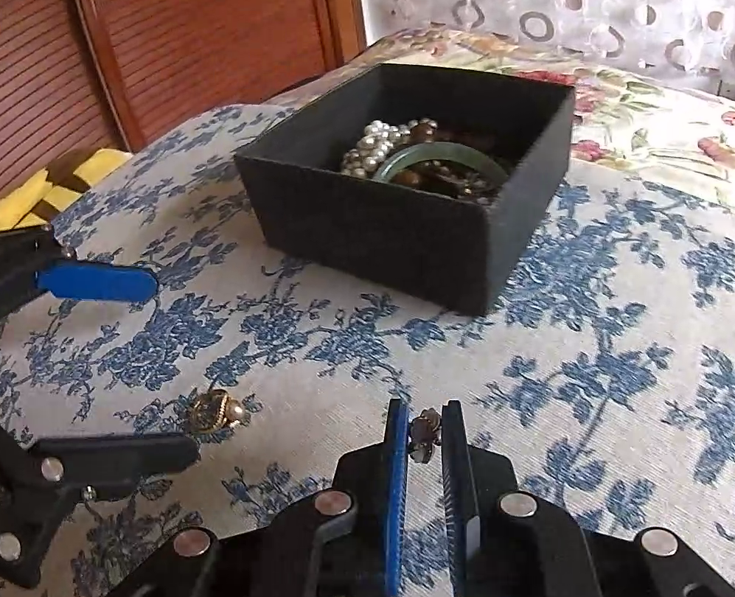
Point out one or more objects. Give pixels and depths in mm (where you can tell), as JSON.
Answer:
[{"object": "yellow cloth", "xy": [44, 197], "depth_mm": 550}, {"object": "floral pillow", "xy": [685, 131], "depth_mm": 778}, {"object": "green bangle", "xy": [427, 161]}]

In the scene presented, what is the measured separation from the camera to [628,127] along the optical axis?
0.81 m

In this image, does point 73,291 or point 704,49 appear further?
point 704,49

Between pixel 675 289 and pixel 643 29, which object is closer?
pixel 675 289

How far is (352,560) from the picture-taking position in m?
0.07

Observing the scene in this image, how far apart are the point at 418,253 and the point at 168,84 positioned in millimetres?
957

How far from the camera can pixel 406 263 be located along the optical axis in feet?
0.60

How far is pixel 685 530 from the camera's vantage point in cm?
10.5

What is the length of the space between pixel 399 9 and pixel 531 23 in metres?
0.67

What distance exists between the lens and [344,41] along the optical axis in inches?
52.55

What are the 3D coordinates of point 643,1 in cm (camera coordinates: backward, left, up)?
(-128.0, -106.0, 121.3)

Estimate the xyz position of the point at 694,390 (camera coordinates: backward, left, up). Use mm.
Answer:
(-137, -122, -35)

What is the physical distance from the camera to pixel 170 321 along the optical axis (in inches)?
8.45

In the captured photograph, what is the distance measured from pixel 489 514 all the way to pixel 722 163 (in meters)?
0.97

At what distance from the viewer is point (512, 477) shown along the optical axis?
0.279 ft

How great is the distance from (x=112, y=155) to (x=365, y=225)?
0.62 meters

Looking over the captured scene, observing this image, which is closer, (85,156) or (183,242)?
(183,242)

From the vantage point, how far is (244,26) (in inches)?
38.25
